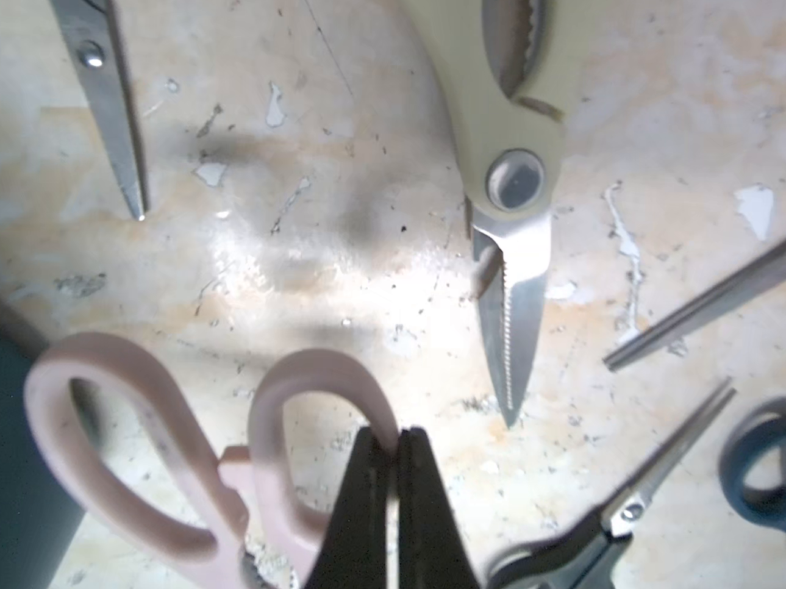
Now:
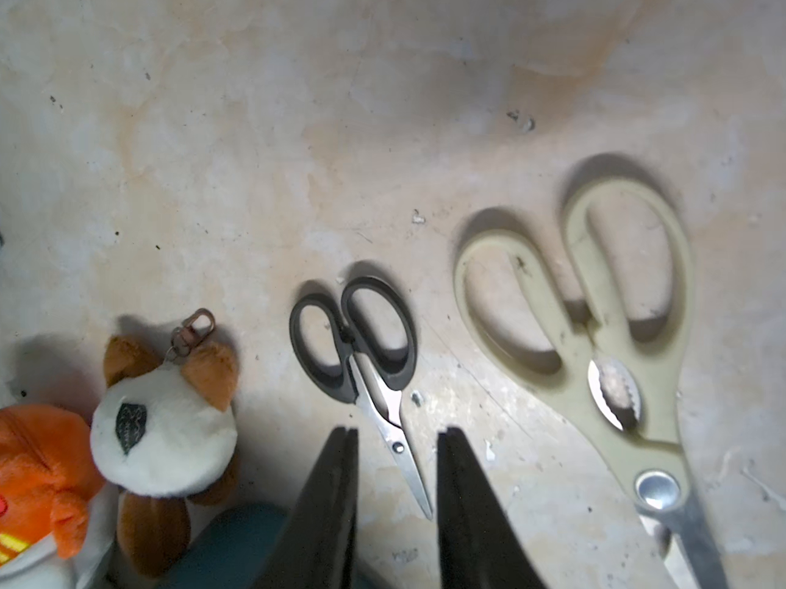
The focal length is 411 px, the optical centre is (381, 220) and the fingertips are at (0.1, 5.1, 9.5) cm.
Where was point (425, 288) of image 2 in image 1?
out of view
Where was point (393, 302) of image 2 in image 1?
out of view
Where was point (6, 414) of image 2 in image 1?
out of view
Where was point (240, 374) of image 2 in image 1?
out of view
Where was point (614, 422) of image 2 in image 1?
[493, 58]
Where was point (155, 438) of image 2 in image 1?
out of view
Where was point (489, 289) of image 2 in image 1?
out of view
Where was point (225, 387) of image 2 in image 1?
out of view
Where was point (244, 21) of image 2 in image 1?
out of view
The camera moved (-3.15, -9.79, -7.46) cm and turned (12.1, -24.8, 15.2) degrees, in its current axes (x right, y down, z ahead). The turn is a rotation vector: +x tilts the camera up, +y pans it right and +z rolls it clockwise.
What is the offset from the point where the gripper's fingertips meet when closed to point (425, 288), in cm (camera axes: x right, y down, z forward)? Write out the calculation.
Same point in image 1: out of view, so can't triangulate
Depth ≈ 17.5 cm
Right of the camera ≈ 1.9 cm
Down from the camera ≈ 2.7 cm
Offset = (right, down, depth) - fingertips = (1.9, 2.7, 17.5) - (0.1, 5.1, 9.5) = (1.8, -2.4, 8.0) cm
Between the fingers? no
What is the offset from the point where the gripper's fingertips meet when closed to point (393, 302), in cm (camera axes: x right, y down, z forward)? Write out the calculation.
Same point in image 1: out of view, so can't triangulate
Depth ≈ 17.5 cm
Right of the camera ≈ 0.5 cm
Down from the camera ≈ 3.3 cm
Offset = (right, down, depth) - fingertips = (0.5, 3.3, 17.5) - (0.1, 5.1, 9.5) = (0.4, -1.8, 8.0) cm
Between the fingers? no
